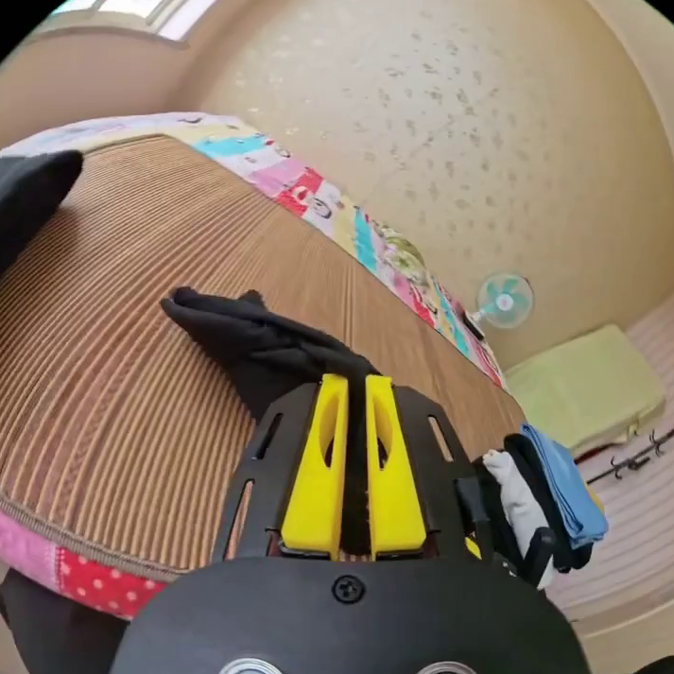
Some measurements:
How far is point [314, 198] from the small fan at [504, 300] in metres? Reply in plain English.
It's about 1.18 meters.
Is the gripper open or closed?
Slightly open, around black fabric.
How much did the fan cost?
Can't tell from the photo.
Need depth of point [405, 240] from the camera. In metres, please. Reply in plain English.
Roughly 1.32 meters from the viewpoint.
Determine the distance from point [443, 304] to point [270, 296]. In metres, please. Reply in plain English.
They're about 1.16 meters apart.
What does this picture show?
A gripper with yellow fingers is at a piece of black fabric on a bed covered with a brown striped mat, with folded clothes and a fan nearby.
